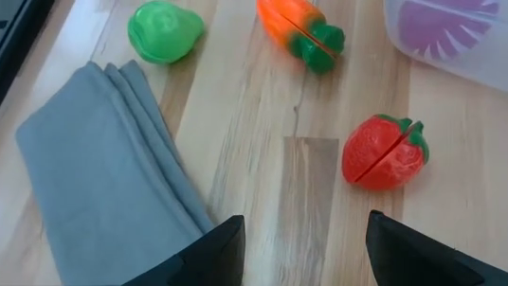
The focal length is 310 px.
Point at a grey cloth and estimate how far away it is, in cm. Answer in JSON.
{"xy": [123, 209], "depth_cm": 21.8}
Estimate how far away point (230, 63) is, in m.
0.26
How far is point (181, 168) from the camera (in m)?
0.23
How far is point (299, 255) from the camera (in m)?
0.19
